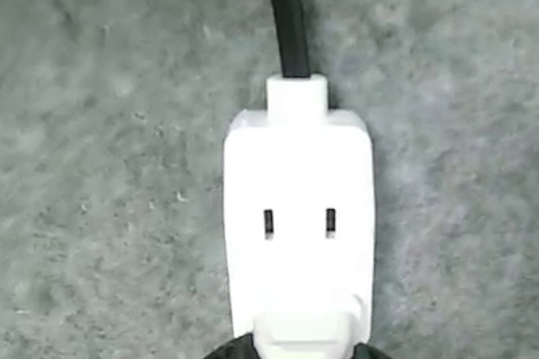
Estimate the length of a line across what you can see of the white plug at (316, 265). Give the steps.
Actual span ≈ 2.9 cm
Opposite edges: (228, 265), (373, 265)
Span in pixels = 373 − 228 = 145 px
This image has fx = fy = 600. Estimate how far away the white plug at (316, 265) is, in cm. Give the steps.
Depth = focal length × actual span / span in pixels = 600 × 2.9 / 145 = 12.0 cm
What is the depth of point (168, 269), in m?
0.14
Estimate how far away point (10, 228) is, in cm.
13.7
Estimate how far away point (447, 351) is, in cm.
15.1
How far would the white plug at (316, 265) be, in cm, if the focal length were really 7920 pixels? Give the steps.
Depth = focal length × actual span / span in pixels = 7920 × 2.9 / 145 = 158.4 cm
